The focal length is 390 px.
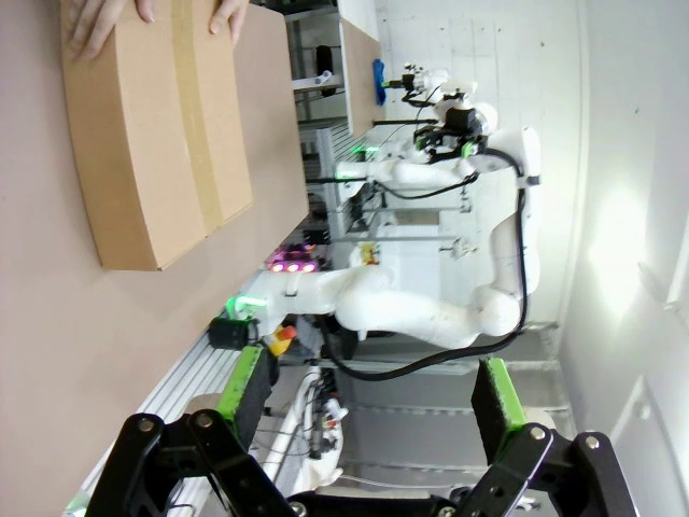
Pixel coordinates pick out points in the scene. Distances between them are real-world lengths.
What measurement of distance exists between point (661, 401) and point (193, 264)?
274.4 centimetres

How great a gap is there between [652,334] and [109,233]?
2.892 metres

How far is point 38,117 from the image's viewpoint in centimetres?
31.4

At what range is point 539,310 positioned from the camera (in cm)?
377.3

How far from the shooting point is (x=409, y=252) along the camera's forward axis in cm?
207.2

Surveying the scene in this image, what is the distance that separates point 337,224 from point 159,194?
1.652m

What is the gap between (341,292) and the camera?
0.942 metres

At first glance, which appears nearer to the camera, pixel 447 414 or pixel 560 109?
pixel 560 109

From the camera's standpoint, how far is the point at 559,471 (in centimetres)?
8.4

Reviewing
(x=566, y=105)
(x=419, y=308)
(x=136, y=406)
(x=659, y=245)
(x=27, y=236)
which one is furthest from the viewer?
(x=566, y=105)

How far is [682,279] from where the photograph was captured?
5.619 ft

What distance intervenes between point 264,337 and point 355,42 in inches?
60.61

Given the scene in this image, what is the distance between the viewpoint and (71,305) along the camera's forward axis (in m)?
0.380

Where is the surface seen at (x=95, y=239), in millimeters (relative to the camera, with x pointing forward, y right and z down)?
(414, -307, -31)

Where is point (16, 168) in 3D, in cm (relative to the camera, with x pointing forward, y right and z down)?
(29.6, -34.4, -10.1)

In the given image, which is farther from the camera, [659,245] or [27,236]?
[659,245]

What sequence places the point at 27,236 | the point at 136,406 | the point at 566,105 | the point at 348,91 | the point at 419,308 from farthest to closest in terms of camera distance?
the point at 566,105 → the point at 348,91 → the point at 419,308 → the point at 136,406 → the point at 27,236

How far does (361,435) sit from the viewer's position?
124.61 inches

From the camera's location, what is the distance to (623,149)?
7.582 feet

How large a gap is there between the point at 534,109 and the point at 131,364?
3466mm

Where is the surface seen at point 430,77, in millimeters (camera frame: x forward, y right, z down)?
(1963, 476, -1040)

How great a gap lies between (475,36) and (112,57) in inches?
129.38
